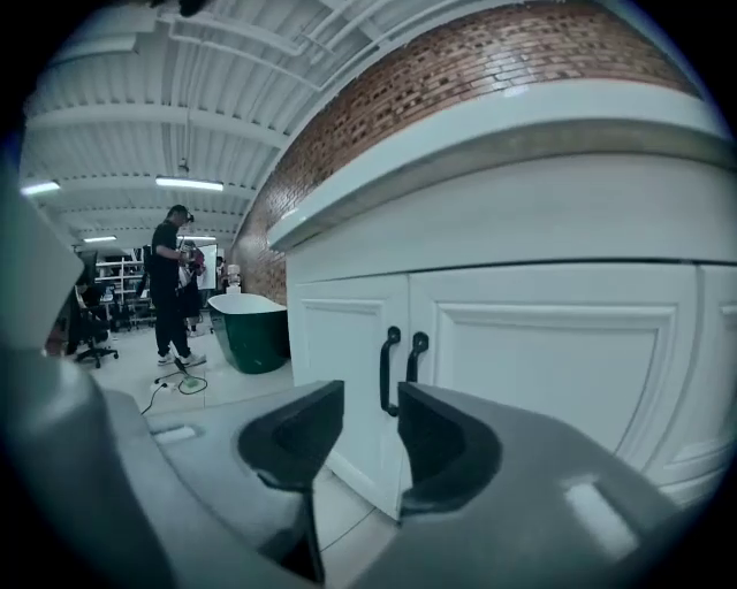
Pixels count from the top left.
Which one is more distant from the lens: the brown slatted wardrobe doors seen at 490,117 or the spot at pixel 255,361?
no brown slatted wardrobe doors visible

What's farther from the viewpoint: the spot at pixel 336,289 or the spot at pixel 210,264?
the spot at pixel 210,264

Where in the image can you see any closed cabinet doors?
524,344

